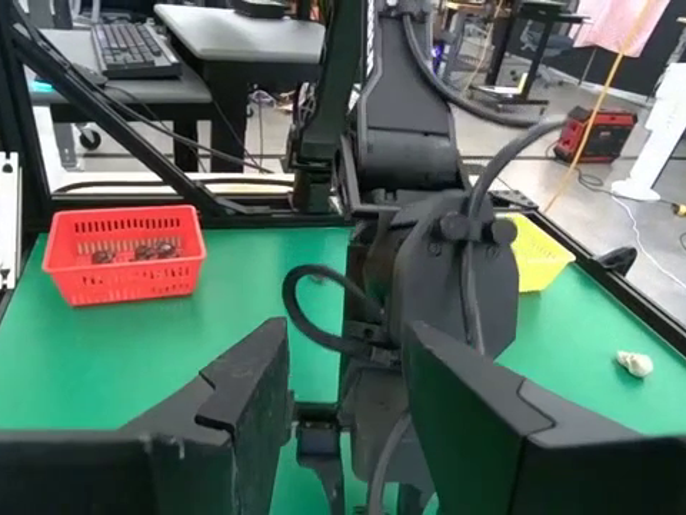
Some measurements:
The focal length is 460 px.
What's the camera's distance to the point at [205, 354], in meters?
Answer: 0.435 m
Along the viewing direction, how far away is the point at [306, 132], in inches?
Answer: 22.3 in
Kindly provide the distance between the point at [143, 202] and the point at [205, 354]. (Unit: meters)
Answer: 0.272 m
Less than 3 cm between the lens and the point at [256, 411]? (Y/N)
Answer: N
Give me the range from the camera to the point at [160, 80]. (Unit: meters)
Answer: 0.914 m
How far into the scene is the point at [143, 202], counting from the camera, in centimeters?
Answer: 60.2 cm
